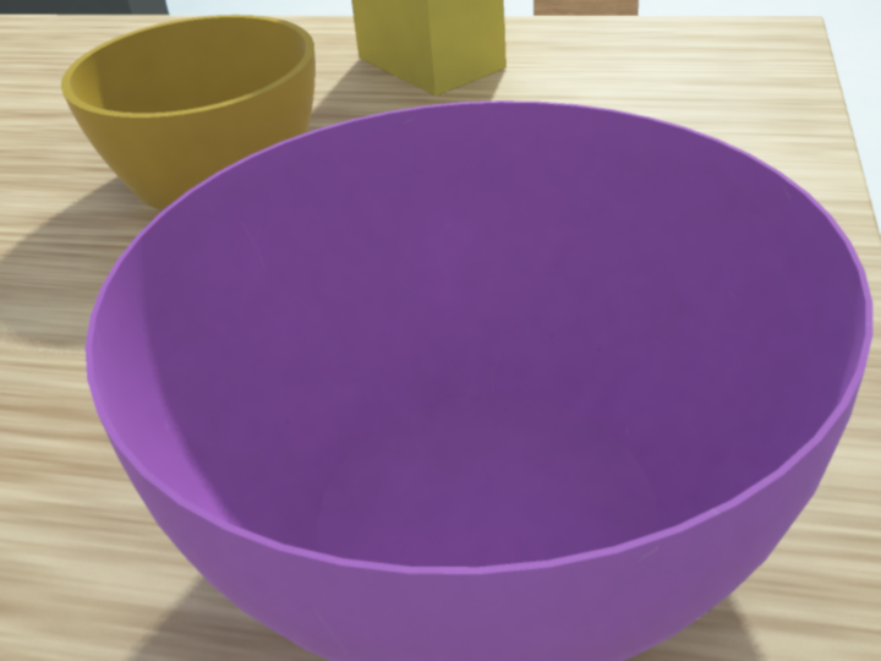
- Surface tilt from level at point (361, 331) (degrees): 54°
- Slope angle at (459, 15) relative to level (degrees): 90°
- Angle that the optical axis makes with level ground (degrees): 38°
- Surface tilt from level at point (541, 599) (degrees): 88°
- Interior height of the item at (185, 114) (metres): 0.049 m
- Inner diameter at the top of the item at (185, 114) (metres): 0.106 m
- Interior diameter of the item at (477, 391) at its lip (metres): 0.176 m
